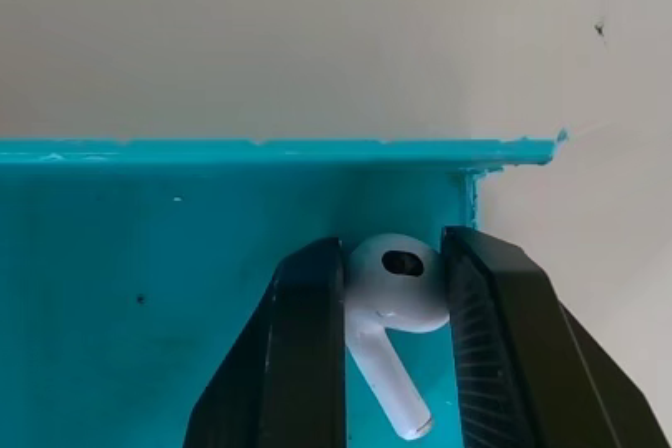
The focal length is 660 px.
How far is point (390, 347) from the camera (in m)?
0.104
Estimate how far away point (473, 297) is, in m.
0.082
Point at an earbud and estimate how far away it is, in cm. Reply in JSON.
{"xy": [395, 287], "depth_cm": 9.8}
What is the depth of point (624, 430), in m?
0.064
